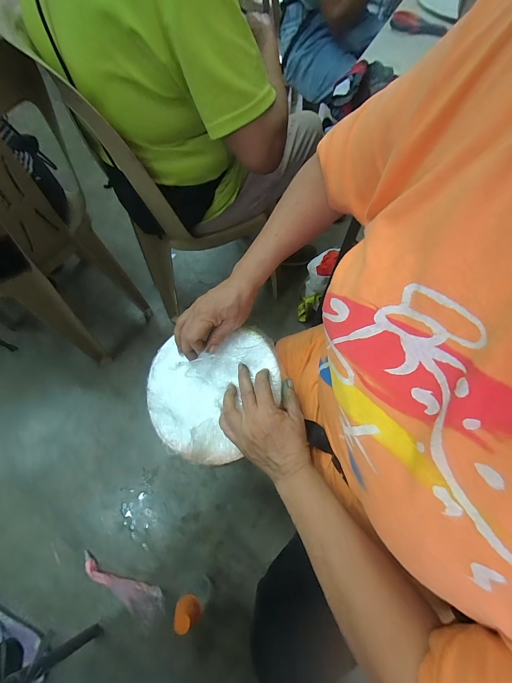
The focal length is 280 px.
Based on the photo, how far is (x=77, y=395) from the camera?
3.028 feet

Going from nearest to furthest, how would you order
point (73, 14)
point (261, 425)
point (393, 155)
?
1. point (393, 155)
2. point (261, 425)
3. point (73, 14)

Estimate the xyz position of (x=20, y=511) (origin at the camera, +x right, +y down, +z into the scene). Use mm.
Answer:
(-666, 479, 798)

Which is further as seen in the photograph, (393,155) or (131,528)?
(131,528)

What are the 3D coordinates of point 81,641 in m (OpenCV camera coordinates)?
(-0.375, 0.644, 0.607)

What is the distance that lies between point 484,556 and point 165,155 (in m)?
0.651

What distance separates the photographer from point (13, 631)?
687 mm

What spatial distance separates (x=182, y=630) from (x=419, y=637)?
51.6 centimetres

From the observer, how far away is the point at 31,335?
1.050m

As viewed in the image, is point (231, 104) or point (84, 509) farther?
point (84, 509)

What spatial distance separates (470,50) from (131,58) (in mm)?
421

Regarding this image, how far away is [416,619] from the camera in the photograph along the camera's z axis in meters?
0.220

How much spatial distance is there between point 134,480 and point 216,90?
0.946 m

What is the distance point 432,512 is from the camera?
167 millimetres

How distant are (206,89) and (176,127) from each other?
9.7 cm

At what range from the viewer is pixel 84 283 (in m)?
1.057

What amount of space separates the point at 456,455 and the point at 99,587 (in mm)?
978

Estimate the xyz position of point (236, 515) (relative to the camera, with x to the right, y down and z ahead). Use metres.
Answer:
(-0.056, 0.503, 0.816)

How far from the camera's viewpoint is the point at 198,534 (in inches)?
31.14

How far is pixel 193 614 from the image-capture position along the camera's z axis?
0.547 meters

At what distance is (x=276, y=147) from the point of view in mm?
507

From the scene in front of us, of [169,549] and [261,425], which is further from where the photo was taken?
[169,549]

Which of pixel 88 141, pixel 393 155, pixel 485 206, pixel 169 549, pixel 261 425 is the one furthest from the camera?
pixel 169 549
